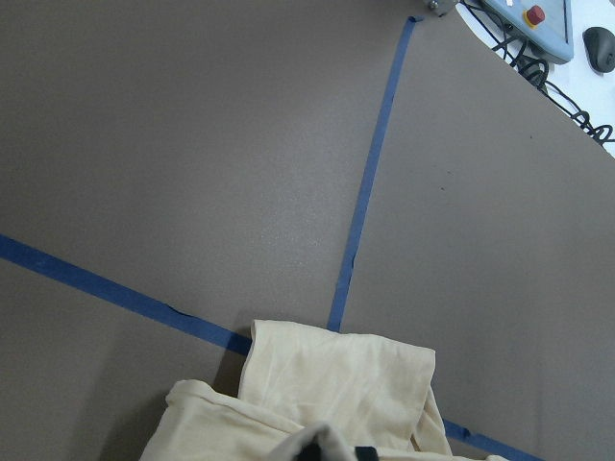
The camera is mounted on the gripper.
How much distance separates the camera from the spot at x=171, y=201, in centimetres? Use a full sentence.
The spot at x=171, y=201 has a depth from the camera of 25.7 cm.
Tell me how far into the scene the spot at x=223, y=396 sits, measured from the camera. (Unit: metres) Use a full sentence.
The spot at x=223, y=396 sits 0.229 m from the camera.
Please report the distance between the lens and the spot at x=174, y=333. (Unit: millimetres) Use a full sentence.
From the lens, the spot at x=174, y=333 is about 237 mm away.
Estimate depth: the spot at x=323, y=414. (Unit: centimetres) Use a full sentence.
In camera coordinates, the spot at x=323, y=414 has a depth of 25.8 cm.
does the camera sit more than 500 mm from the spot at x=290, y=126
No
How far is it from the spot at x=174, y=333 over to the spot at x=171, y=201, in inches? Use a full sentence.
As the crow flies, the spot at x=174, y=333 to the spot at x=171, y=201 is 2.9 in.
